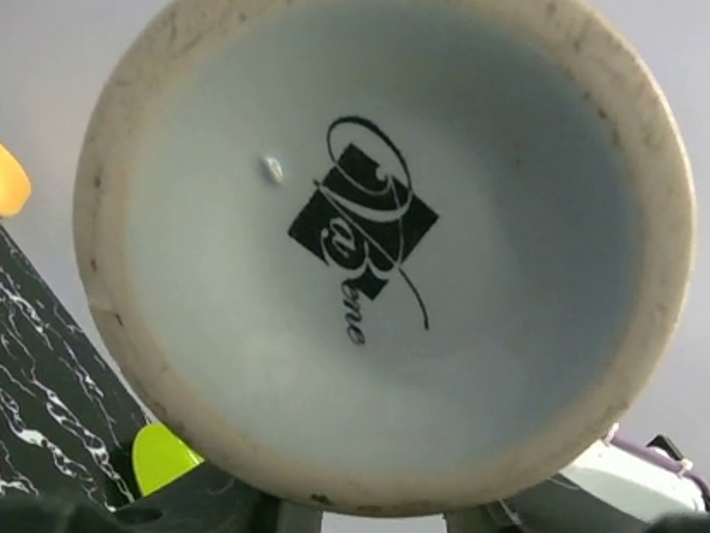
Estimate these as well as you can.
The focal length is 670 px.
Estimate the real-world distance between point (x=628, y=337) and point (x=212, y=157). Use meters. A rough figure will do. 0.05 m
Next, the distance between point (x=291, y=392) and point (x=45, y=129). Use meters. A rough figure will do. 0.83 m
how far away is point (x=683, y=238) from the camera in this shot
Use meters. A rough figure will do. 0.07 m
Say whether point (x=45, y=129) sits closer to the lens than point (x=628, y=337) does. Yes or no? no
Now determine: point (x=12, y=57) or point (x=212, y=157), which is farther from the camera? point (x=12, y=57)
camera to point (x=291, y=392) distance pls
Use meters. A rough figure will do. 0.08 m
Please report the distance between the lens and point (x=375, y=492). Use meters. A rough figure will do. 0.08 m
